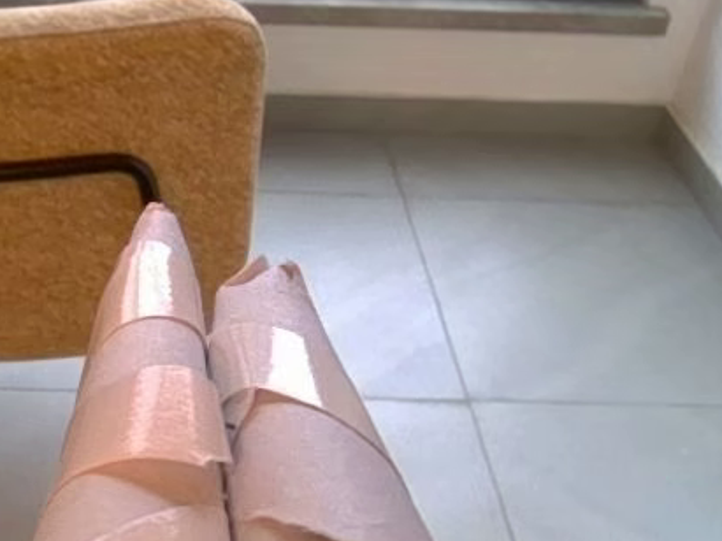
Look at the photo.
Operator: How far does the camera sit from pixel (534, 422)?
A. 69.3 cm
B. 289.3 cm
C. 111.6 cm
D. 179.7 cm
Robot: D
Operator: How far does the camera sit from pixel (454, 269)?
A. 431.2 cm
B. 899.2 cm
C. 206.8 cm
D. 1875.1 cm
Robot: C
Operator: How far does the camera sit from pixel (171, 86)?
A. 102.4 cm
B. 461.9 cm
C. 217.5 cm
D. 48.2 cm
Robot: A
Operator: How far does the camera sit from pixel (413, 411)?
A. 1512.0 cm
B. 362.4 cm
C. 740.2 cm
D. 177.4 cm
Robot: D
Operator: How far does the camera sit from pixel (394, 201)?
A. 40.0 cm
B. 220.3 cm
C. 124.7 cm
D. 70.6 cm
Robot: B
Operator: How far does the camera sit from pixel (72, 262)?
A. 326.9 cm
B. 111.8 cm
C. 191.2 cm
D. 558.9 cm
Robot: B
